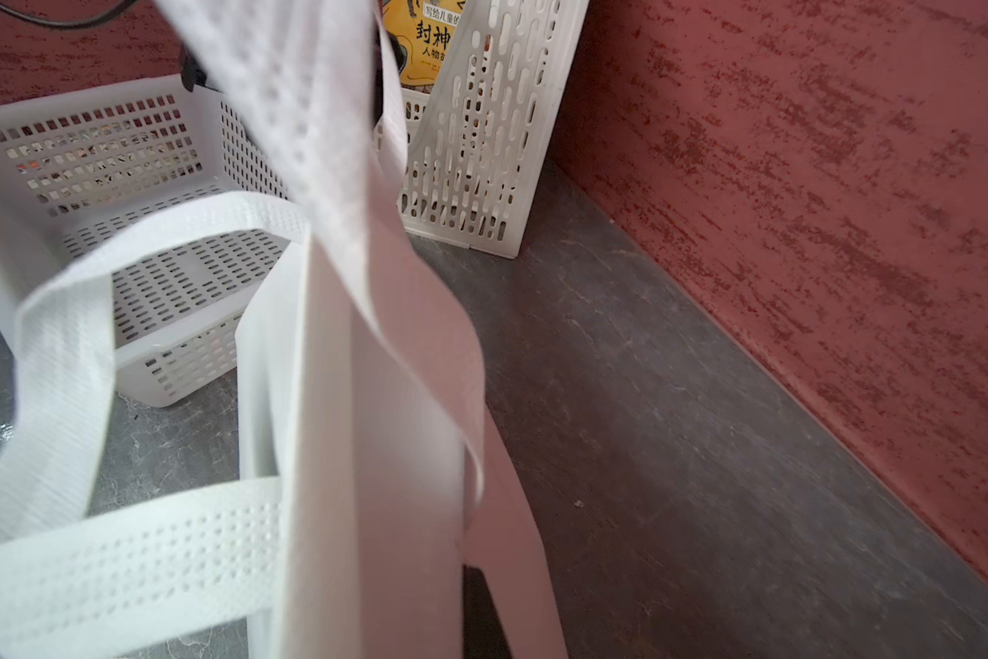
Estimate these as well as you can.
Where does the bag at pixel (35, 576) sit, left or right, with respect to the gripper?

left

